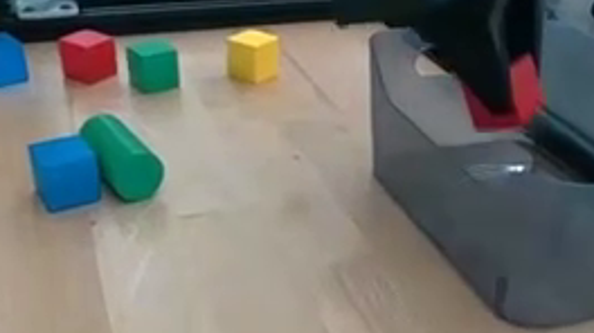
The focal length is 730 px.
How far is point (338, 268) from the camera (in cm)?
37.7
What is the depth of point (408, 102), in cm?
41.0
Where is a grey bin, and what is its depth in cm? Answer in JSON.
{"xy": [579, 219], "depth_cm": 30.4}
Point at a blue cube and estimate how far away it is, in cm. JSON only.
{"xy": [59, 158], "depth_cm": 39.9}
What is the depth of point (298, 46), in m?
0.652
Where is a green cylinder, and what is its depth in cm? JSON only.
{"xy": [129, 167], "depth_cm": 40.8}
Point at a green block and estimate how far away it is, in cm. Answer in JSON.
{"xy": [149, 55], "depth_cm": 53.7}
